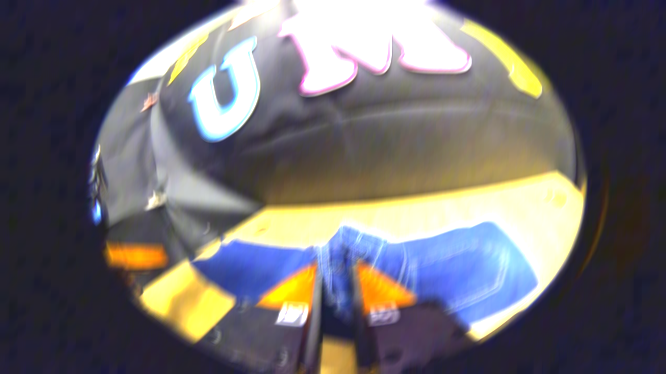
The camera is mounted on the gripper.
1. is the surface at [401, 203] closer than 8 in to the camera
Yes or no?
No
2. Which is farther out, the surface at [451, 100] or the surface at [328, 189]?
surface at [328, 189]
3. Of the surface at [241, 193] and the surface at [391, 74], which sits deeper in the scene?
surface at [241, 193]
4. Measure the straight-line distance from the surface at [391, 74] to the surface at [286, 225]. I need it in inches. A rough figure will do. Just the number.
19
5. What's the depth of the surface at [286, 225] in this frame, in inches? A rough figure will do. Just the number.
18
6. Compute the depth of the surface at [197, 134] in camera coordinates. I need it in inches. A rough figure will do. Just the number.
17
